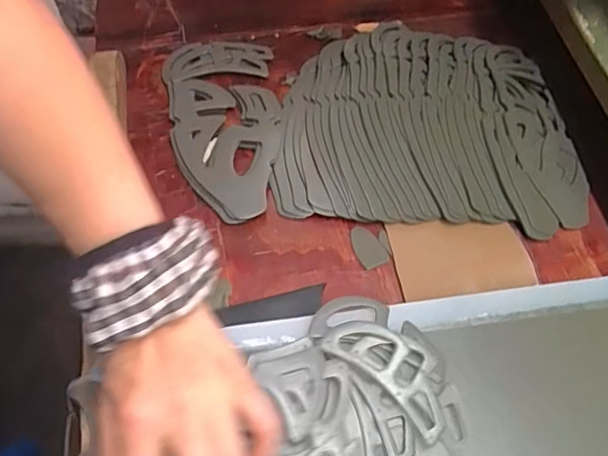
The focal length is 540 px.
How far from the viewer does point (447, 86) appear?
0.542 meters

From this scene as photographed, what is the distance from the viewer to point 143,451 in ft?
0.922

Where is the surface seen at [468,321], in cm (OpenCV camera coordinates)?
(12.4, 7.0, 40.7)

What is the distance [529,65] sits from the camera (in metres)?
0.576

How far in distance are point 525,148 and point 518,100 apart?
0.060m

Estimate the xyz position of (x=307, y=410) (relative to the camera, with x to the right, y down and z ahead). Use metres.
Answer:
(0.003, 0.121, 0.359)

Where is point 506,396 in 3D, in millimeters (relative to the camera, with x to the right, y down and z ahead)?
(143, 119, 380)

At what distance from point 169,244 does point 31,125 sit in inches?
3.82

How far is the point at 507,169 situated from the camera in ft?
1.658

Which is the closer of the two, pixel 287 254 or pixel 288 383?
pixel 288 383

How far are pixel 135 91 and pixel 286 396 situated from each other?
1.212 ft

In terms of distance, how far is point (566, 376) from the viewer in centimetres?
38.7

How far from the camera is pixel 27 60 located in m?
0.284

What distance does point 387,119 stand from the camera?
516mm

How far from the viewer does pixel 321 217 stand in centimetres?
49.4

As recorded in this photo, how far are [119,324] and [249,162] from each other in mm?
253

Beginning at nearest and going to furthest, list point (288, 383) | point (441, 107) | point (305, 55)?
point (288, 383)
point (441, 107)
point (305, 55)

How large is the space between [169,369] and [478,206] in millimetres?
319

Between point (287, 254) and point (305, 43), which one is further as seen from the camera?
point (305, 43)

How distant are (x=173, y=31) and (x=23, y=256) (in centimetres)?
102.1

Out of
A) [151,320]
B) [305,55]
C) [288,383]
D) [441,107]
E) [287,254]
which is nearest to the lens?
[151,320]

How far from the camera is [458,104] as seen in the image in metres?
0.533

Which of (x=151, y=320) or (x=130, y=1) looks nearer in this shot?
(x=151, y=320)
